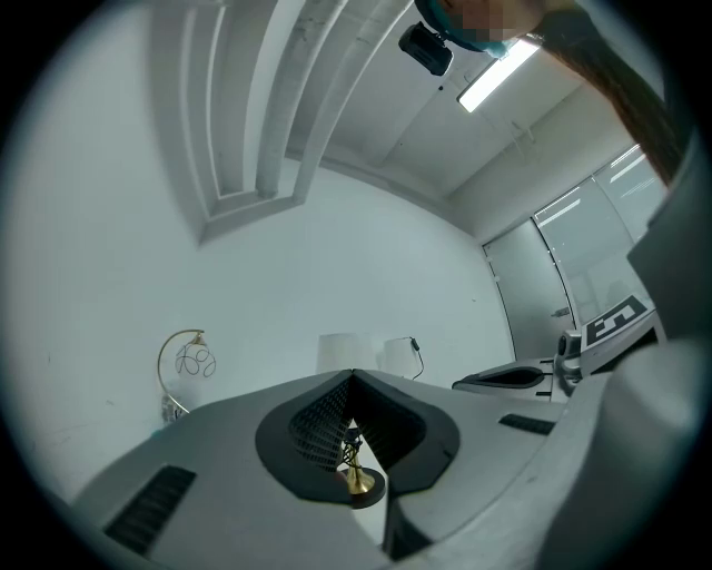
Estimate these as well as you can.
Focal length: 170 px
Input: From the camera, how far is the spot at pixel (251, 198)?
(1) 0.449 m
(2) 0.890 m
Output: (2) 0.890 m
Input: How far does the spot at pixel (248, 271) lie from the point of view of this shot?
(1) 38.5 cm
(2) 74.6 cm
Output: (2) 74.6 cm
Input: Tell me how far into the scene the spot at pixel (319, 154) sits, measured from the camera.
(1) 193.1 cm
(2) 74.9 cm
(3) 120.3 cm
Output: (2) 74.9 cm
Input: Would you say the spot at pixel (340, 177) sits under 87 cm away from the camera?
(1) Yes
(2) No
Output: (2) No
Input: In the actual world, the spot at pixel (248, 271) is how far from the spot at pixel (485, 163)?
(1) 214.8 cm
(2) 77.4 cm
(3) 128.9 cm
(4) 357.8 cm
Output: (4) 357.8 cm
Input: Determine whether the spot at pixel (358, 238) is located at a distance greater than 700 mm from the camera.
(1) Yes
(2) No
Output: (1) Yes
